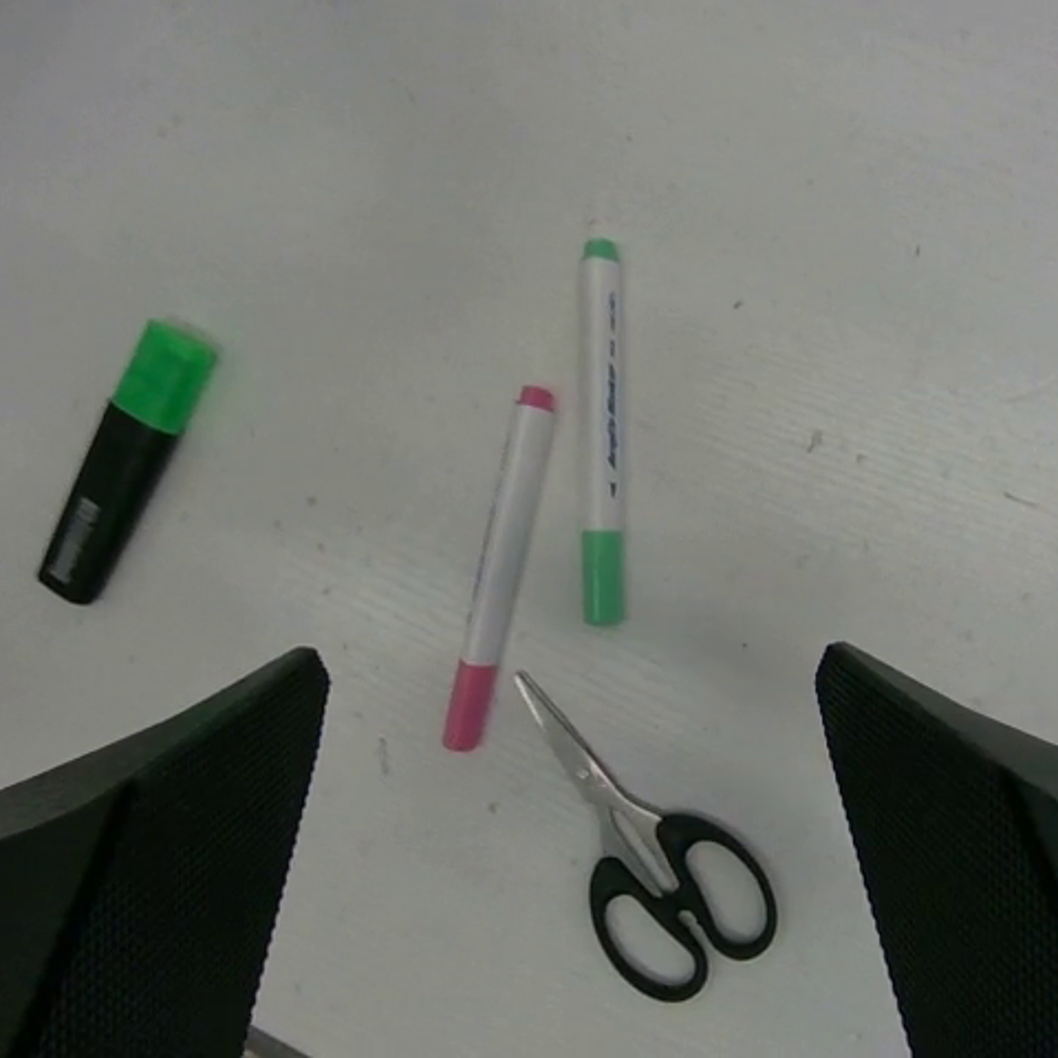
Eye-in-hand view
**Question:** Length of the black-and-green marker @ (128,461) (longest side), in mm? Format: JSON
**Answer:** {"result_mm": 106}

